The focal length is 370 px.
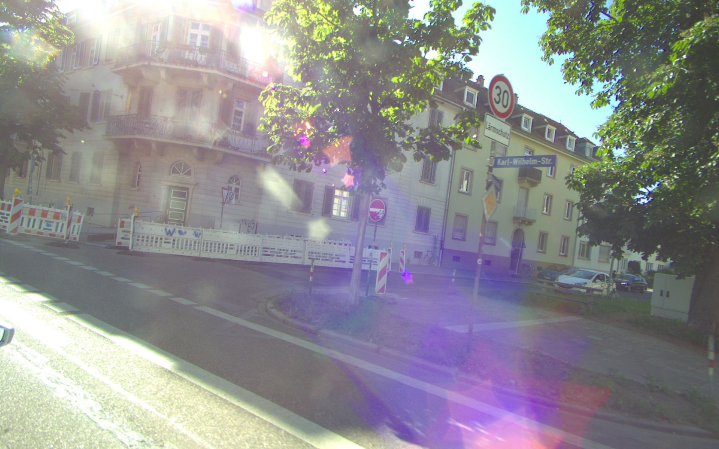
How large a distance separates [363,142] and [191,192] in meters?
14.7

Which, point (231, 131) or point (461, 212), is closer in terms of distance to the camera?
point (231, 131)

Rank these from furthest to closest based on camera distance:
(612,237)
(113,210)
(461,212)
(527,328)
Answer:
(461,212)
(113,210)
(612,237)
(527,328)

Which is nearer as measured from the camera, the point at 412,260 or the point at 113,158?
the point at 113,158

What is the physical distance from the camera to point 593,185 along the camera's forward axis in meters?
9.07

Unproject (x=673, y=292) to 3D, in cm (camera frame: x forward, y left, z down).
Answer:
(1189, -1003, 181)

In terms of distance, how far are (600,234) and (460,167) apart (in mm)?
17694

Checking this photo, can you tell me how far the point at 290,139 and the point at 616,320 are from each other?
9.89 m

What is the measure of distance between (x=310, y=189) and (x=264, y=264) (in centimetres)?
734

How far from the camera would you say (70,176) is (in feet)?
71.3

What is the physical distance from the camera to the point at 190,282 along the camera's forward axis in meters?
8.53

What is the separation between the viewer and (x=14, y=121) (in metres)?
15.3

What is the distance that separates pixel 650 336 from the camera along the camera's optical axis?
29.7 ft

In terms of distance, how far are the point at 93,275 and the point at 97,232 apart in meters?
11.2

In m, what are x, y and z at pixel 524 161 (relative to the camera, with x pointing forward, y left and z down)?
(4.95, -2.20, -0.94)

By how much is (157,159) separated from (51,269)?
11.7 meters

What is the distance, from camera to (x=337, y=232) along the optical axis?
2154 centimetres

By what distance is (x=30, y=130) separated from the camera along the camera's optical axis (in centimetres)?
1569

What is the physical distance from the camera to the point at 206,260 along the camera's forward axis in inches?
514

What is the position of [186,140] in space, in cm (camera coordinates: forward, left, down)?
(1781, 842, -438)

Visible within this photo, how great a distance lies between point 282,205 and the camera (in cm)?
1966

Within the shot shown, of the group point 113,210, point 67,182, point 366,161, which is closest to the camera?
point 366,161

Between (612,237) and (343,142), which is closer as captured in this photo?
(343,142)
